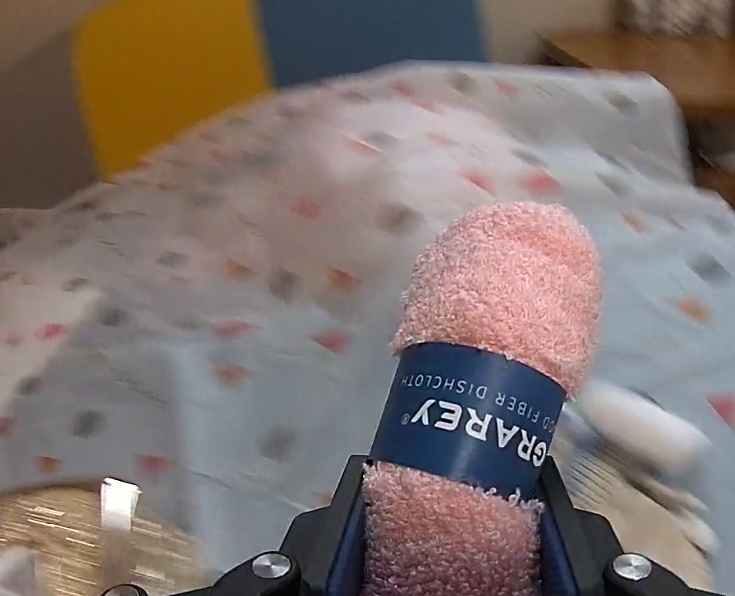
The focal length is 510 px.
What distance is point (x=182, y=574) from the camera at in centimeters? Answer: Around 24.6 cm
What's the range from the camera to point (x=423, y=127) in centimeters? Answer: Around 56.7 cm
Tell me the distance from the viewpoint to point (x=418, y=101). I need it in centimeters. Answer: Around 64.5 cm
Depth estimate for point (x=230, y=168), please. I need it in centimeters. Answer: Around 73.5 cm
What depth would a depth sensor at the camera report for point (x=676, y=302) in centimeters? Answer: Around 35.0 cm
